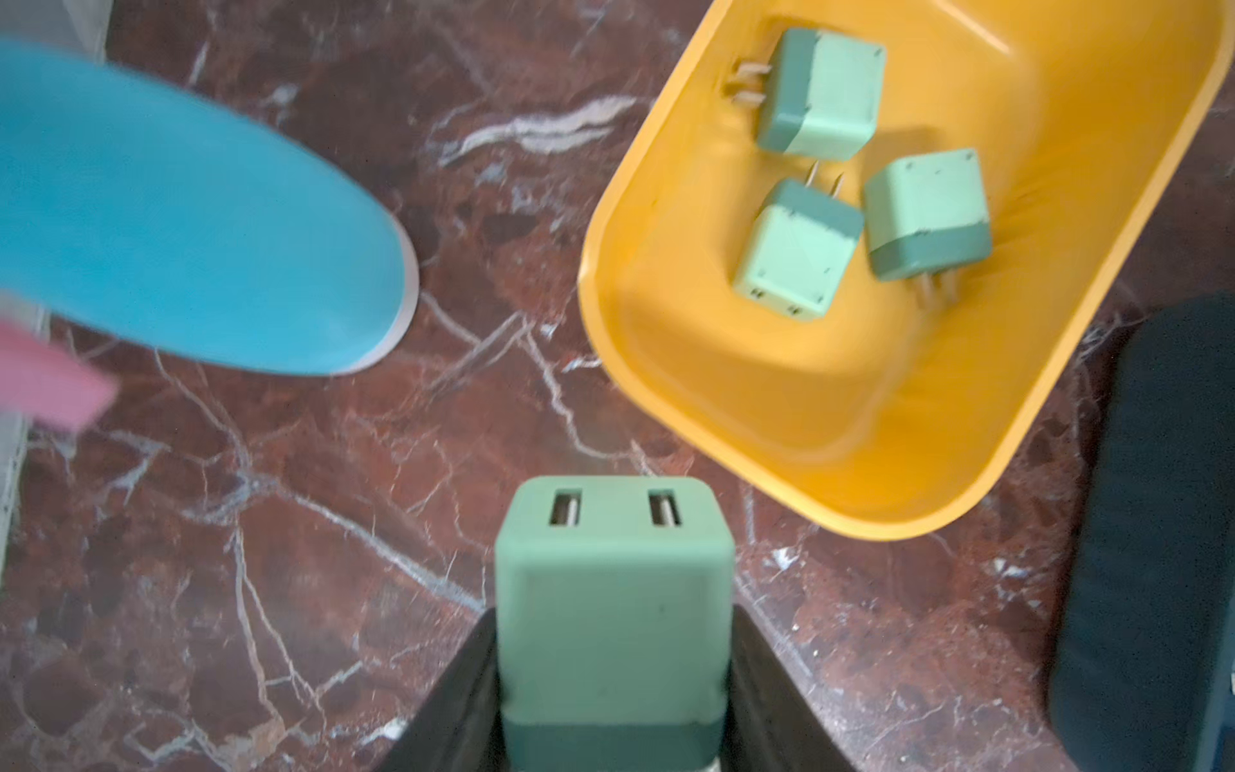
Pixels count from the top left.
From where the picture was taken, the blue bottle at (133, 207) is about 10.0 cm away.
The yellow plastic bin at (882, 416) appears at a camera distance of 20.4 cm.
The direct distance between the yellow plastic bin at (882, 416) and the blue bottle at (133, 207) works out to 26.4 cm.
